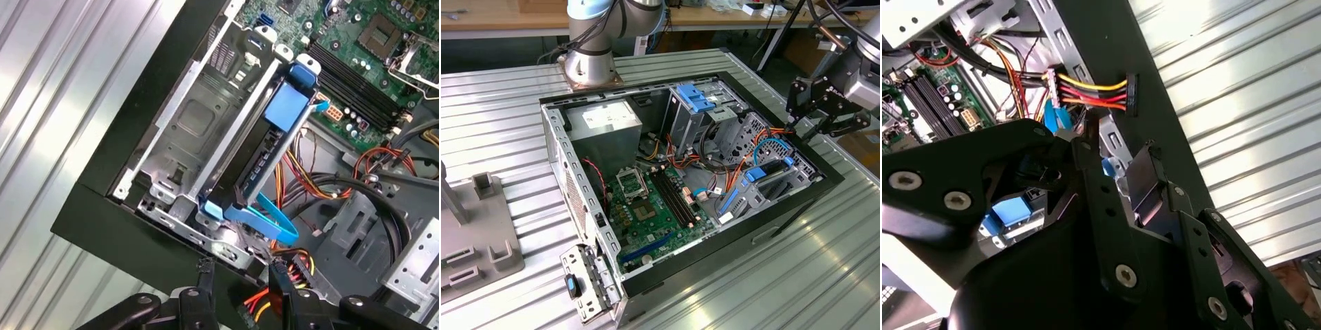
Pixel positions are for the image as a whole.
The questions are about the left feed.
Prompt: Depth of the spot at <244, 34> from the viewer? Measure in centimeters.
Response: About 19 cm.

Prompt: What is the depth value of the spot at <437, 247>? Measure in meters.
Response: Close to 0.20 m.

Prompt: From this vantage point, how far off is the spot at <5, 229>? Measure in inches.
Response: Close to 13 in.

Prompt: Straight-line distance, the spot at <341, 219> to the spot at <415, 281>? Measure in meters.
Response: My estimate is 0.11 m.

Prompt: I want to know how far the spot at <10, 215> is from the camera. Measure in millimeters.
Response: It's about 334 mm away.

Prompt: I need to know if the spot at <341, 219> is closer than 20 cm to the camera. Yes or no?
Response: no

